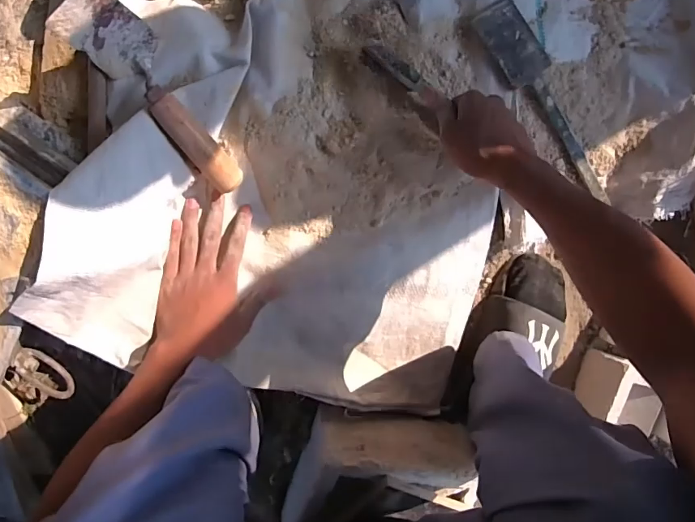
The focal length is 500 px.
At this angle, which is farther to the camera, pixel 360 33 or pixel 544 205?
pixel 360 33

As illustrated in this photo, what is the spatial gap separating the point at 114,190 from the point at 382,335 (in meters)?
0.33

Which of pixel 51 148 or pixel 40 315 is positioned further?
pixel 51 148

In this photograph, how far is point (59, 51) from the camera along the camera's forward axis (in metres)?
0.46

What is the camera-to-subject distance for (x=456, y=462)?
52.6 centimetres

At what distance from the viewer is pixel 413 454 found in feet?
1.73

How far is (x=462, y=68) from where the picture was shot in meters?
0.53

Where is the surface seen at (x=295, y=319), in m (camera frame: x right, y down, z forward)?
(-0.060, 0.067, 0.569)

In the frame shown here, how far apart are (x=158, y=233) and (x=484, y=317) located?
0.38 meters

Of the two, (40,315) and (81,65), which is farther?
(81,65)

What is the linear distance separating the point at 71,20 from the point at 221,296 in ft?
1.06

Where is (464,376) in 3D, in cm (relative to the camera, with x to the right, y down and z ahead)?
(14.5, 14.2, 59.5)

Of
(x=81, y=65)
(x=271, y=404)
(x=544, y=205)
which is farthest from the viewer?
(x=271, y=404)

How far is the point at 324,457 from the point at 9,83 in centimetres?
56.9

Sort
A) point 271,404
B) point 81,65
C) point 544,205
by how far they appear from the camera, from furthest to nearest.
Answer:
point 271,404
point 81,65
point 544,205

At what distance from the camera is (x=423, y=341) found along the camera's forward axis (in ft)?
1.93

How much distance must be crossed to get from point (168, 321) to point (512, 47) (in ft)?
1.58

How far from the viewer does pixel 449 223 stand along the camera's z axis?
55.9 centimetres

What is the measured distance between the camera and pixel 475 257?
22.09 inches

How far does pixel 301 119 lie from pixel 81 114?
25.0cm

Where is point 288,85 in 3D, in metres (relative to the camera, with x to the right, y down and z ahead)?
(-0.062, -0.187, 0.510)

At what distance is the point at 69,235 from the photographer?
1.279 feet

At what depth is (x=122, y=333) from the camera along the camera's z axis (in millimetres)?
478
